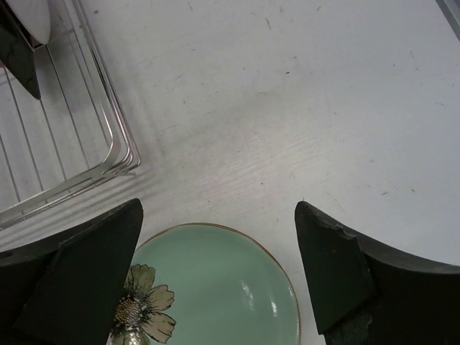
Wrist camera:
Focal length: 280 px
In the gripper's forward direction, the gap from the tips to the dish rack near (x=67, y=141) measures 17.0 cm.
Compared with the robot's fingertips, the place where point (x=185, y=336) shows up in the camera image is lower.
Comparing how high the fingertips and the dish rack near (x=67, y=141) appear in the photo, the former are lower.
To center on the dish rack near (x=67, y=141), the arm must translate left.
